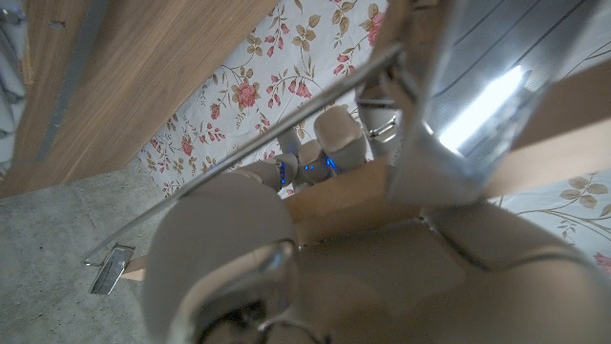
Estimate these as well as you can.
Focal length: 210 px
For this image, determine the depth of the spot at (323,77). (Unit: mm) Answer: Roughly 443 millimetres.
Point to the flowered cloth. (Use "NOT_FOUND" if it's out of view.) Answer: (315,38)
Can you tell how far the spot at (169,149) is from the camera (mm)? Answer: The spot at (169,149) sits about 726 millimetres away.
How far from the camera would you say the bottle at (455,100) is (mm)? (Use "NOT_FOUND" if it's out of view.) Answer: NOT_FOUND
